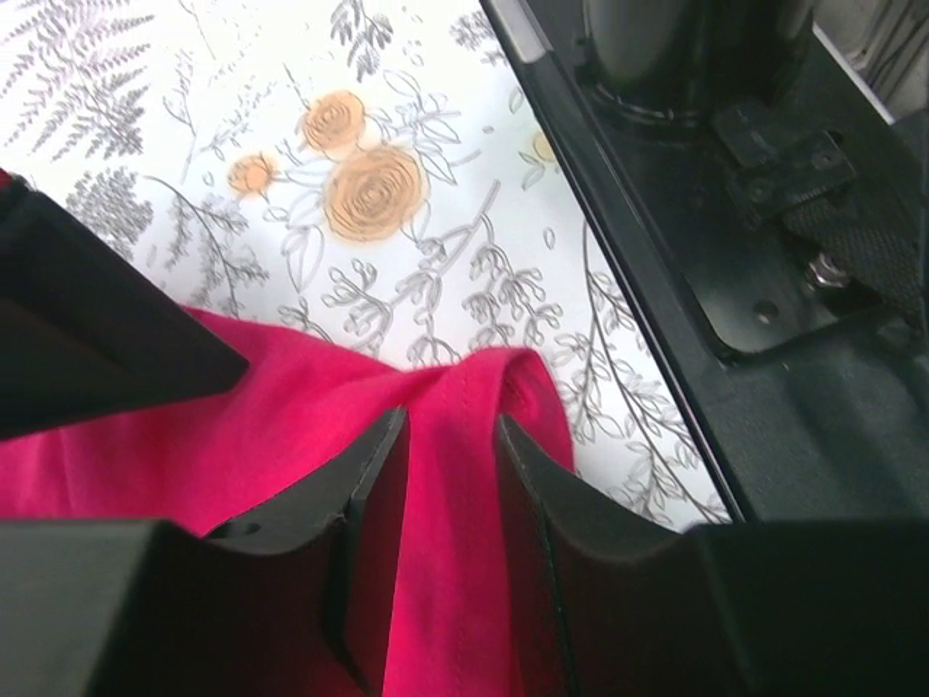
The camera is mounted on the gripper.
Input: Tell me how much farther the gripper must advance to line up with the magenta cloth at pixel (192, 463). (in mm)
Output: about 8 mm
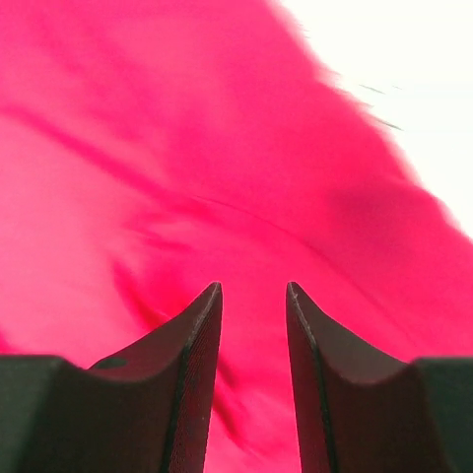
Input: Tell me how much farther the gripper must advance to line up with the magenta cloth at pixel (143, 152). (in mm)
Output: about 107 mm
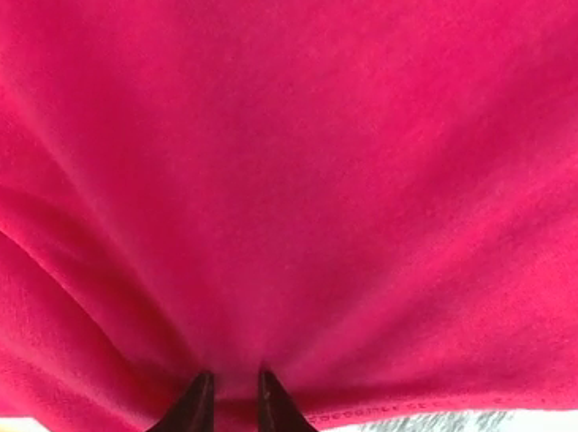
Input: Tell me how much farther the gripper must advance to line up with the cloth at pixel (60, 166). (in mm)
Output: about 16 mm
